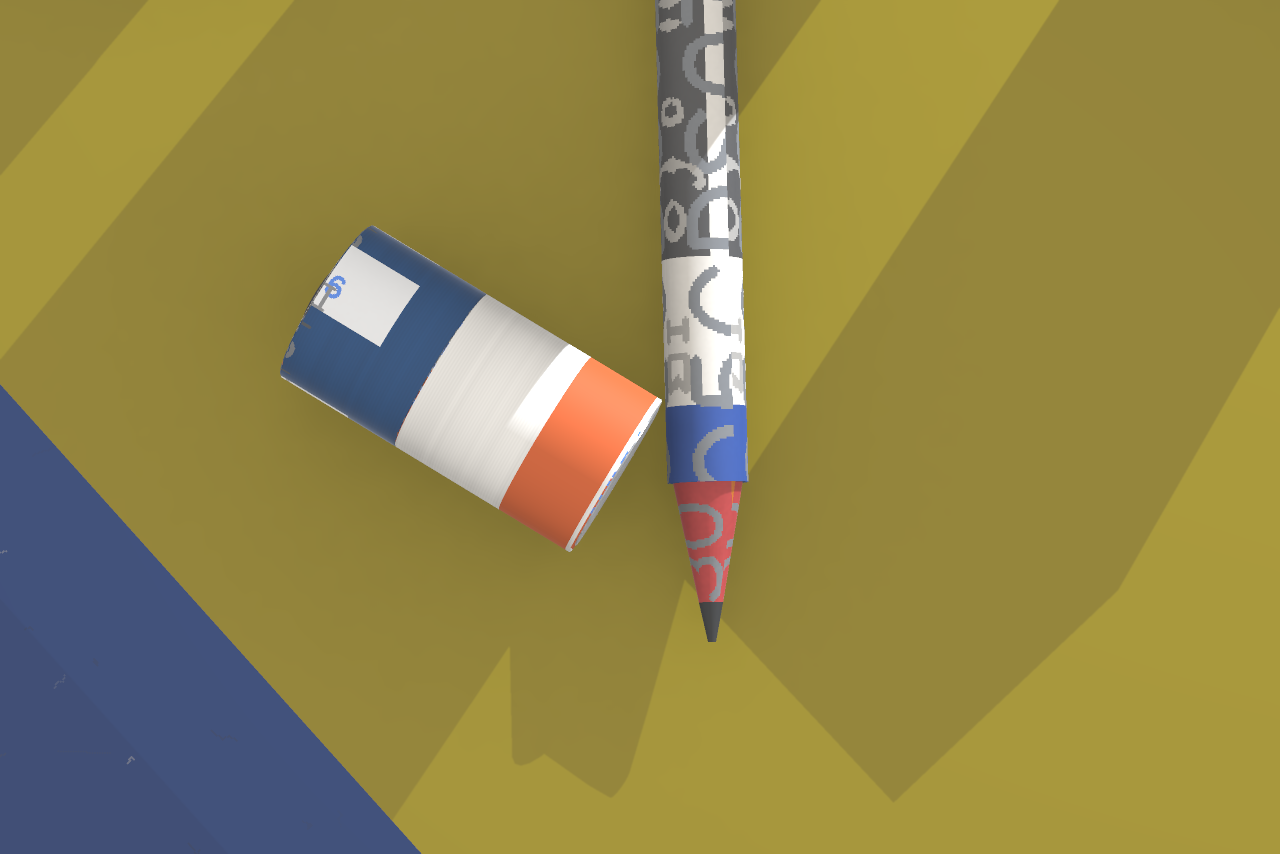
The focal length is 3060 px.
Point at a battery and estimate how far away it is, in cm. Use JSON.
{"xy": [468, 386], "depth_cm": 43.4}
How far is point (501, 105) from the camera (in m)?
0.463
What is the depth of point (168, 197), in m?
0.462
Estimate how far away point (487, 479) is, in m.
0.439
